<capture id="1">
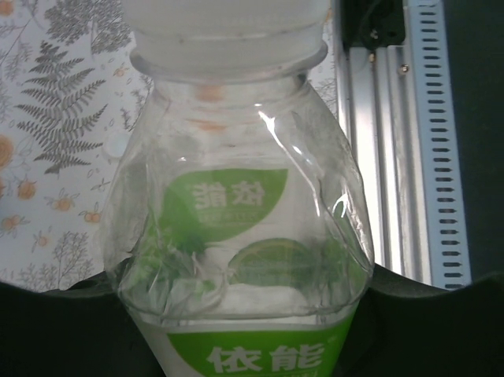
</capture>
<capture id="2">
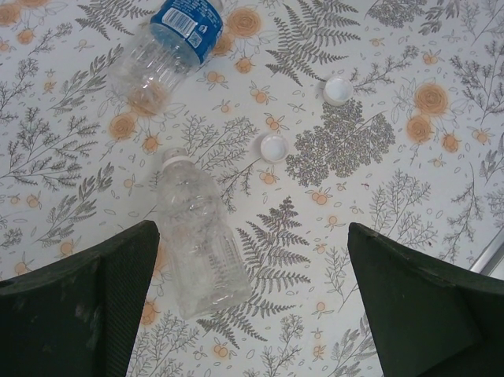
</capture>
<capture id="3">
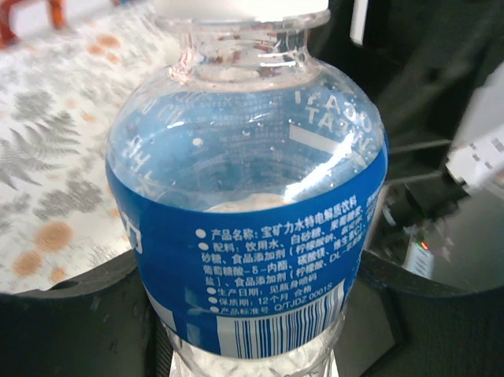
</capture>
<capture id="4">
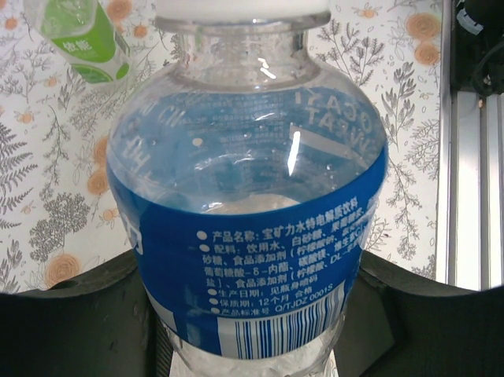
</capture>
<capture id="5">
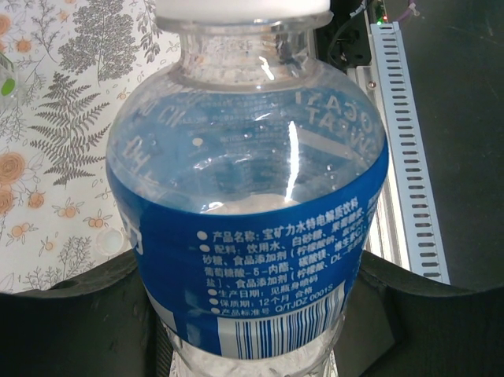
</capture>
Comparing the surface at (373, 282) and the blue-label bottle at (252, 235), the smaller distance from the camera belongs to the blue-label bottle at (252, 235).
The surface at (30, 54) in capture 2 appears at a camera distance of 13.8 inches.
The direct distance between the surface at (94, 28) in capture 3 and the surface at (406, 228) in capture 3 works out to 29.0 inches.
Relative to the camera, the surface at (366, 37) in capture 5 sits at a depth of 16.0 inches.
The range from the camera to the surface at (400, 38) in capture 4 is 14.6 inches.
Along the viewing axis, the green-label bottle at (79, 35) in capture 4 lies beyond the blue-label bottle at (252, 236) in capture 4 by 9.9 inches.
